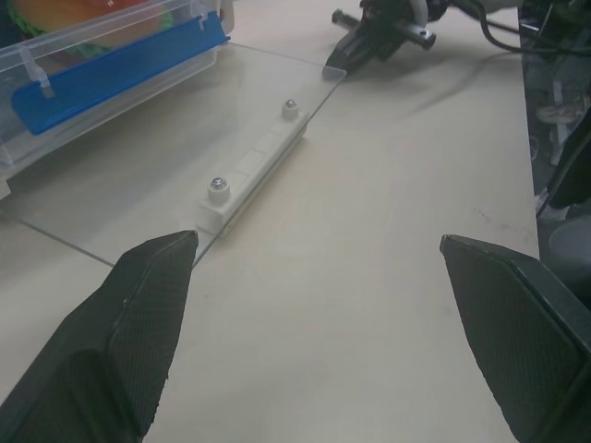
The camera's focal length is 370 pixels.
Seen from the camera, point column 484, row 284 lies at a depth of 0.081 m.
The depth of point column 154, row 318 is 0.072 m.
Point column 136, row 173 sits 0.262 m from the camera.
The estimated depth of point column 232, row 146 from the camera is 0.283 m.
Of point column 52, row 104 and point column 548, row 315, the one farther from the camera is point column 52, row 104.
The camera sees point column 90, row 320 at a depth of 0.060 m.
The direct distance between point column 484, row 284 and point column 52, row 104 works out to 0.226 m.
The 3D distance between point column 90, row 320 and point column 154, row 318 comes to 0.014 m.
